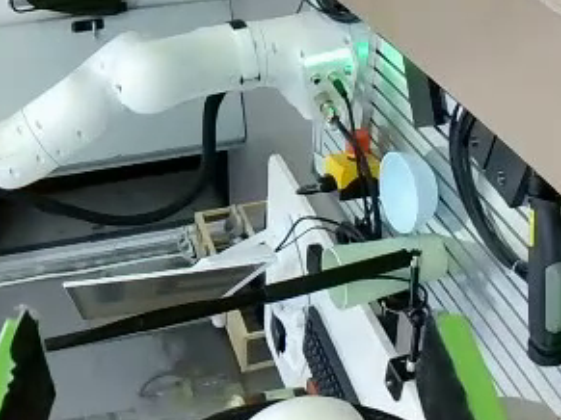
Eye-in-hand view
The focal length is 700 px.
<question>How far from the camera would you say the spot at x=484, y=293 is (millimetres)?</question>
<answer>860mm</answer>
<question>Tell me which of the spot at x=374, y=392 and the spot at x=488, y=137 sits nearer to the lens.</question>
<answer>the spot at x=488, y=137</answer>
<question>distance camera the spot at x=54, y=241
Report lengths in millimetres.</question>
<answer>5431mm</answer>
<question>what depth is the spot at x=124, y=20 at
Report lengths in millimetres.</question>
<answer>4627mm</answer>
